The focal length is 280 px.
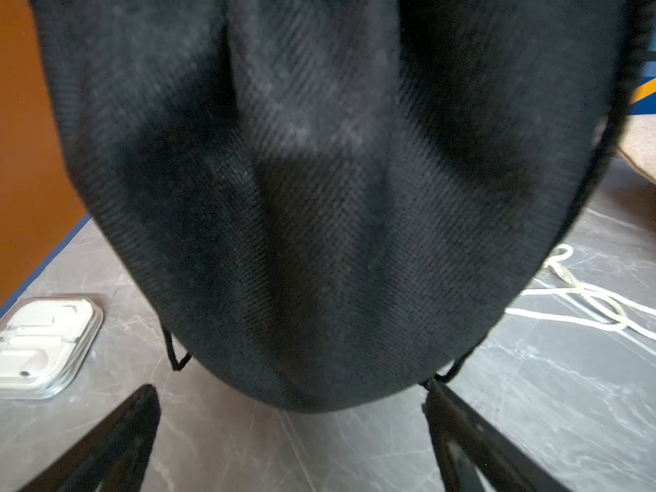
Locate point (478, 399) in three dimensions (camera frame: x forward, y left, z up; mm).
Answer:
(173, -85, -83)

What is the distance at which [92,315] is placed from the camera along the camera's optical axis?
6.83 inches

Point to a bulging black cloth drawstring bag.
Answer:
[313, 212]

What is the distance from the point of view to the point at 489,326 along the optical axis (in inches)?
2.99

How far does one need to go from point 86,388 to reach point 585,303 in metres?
0.341

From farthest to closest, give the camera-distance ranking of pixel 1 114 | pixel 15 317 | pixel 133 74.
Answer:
pixel 1 114 → pixel 15 317 → pixel 133 74

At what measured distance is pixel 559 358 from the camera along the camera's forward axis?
193mm

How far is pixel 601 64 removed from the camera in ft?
0.171

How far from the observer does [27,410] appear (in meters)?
0.145

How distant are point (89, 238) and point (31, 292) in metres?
0.060

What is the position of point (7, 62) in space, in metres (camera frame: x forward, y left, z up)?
(0.211, 0.289, 0.156)

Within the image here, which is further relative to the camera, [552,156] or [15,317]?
[15,317]

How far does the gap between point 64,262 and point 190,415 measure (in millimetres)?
181

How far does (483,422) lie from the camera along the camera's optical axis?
80 mm

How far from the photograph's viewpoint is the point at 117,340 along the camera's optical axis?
0.175 metres

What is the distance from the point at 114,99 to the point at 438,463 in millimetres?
124

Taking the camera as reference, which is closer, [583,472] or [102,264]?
[583,472]

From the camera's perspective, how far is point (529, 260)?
66 mm
